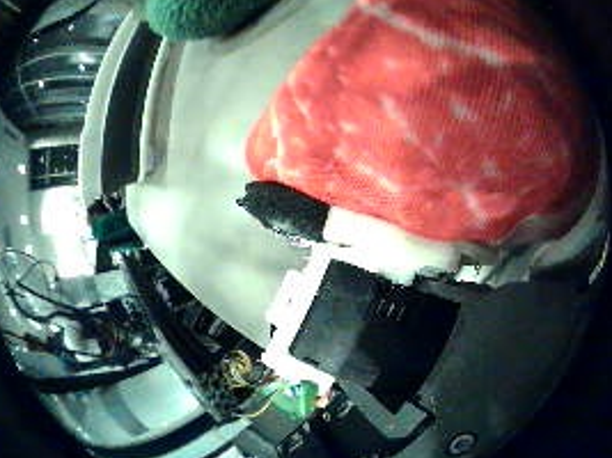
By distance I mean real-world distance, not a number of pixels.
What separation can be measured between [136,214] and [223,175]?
47.3 cm

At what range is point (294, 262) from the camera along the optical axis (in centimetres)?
11.1

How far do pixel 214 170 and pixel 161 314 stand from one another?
32.2 cm

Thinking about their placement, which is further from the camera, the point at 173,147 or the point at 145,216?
the point at 145,216

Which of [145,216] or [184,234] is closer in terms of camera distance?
[184,234]

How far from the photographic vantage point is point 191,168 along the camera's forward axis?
0.15 m

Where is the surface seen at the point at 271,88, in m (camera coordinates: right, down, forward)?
(-0.022, -0.094, 0.090)

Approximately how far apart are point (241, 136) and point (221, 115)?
38mm

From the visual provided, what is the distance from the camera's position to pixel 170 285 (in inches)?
11.58

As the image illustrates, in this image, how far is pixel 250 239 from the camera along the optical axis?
0.416 feet

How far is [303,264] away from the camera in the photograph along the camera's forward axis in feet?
0.35

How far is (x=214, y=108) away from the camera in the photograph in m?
0.12

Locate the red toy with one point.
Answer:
[445,108]

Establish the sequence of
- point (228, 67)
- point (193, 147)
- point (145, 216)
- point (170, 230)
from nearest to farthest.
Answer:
point (228, 67) → point (193, 147) → point (170, 230) → point (145, 216)

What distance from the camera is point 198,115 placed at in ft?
0.44

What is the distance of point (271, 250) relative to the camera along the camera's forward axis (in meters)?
0.12

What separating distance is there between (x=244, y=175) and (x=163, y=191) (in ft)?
0.62

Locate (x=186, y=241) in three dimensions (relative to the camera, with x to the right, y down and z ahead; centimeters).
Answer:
(-14.7, 1.9, 18.7)
